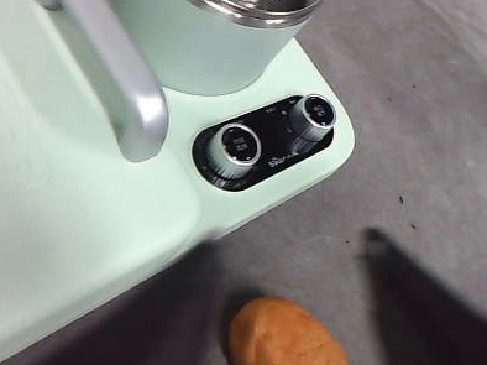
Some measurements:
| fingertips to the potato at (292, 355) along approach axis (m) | 0.17 |
